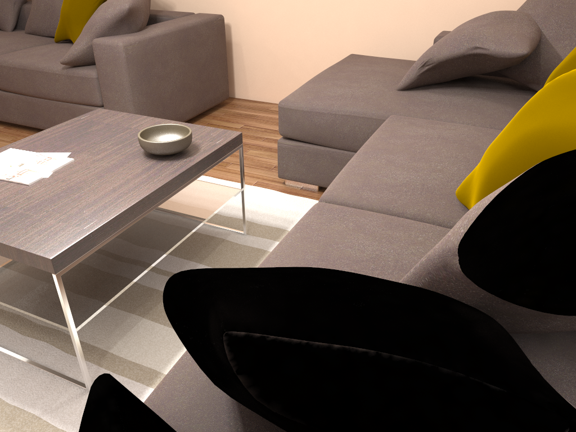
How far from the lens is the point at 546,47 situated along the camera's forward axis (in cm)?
259

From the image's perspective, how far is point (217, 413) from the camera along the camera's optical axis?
0.98 metres

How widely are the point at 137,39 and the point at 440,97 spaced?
194 centimetres

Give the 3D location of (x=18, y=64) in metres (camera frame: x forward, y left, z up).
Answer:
(3.55, 1.92, 1.08)

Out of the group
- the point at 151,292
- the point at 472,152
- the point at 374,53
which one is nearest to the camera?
the point at 472,152

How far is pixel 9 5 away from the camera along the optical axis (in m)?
4.53

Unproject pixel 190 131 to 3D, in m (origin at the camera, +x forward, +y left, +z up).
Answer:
(2.07, 0.40, 0.35)

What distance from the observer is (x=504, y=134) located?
1.40 metres

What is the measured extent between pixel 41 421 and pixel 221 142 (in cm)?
124

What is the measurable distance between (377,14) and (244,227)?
2.19 m

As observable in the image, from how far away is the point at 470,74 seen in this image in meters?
2.74

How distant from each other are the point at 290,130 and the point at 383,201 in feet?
4.06

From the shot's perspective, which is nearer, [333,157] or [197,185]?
[197,185]

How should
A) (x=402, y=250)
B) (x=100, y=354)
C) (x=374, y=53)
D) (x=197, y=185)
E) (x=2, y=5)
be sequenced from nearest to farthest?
(x=402, y=250), (x=100, y=354), (x=197, y=185), (x=374, y=53), (x=2, y=5)

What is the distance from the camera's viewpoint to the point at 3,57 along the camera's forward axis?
12.0ft

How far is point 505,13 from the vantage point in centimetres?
269

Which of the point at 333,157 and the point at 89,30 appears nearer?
the point at 333,157

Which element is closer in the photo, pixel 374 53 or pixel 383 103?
pixel 383 103

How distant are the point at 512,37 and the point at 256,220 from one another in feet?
5.09

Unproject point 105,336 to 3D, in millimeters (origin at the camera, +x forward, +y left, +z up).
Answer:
(1928, 705, -466)

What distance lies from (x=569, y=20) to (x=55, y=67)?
3177 millimetres

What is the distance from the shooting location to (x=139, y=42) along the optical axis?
3235 millimetres

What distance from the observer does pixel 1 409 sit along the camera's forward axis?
1.65 meters
